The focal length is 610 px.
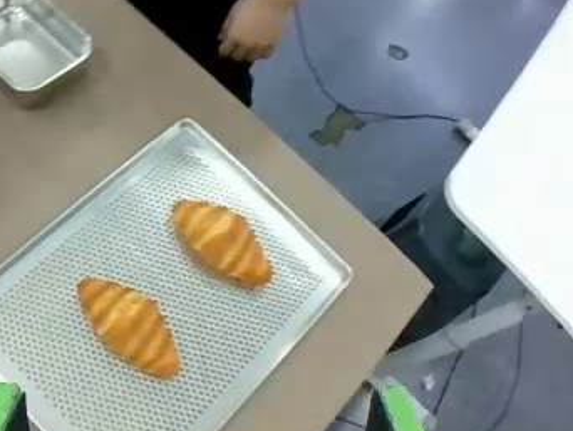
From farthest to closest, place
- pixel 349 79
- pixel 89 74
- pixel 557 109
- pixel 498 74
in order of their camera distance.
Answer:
pixel 498 74 → pixel 349 79 → pixel 557 109 → pixel 89 74

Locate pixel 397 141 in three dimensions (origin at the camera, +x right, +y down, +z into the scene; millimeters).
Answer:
(396, -258, 2109)

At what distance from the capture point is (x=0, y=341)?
0.609 m

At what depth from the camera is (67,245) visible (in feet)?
2.226

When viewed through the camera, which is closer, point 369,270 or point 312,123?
point 369,270

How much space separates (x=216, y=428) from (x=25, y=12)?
0.621 metres

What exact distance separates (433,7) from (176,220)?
6.985 feet

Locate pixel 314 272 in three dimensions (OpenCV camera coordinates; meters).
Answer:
(0.036, 0.072, 0.771)

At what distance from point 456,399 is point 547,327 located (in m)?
0.486

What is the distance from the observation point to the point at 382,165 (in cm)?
204.3

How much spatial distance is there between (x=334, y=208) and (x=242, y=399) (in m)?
0.291

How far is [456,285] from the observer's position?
1.432 meters

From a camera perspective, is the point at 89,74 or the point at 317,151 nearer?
the point at 89,74

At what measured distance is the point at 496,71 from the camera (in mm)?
2452

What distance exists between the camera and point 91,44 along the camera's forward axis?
0.736 meters

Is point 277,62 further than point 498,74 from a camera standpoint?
No

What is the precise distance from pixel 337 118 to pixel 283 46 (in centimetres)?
32.8

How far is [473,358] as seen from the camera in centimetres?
180.7

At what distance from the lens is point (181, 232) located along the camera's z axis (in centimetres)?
70.9

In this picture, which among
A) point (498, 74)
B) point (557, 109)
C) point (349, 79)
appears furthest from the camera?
point (498, 74)

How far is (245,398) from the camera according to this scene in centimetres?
66.7

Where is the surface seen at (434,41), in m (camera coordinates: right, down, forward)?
(0.624, -0.712, 2.389)

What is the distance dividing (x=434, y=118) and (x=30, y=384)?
1897 millimetres
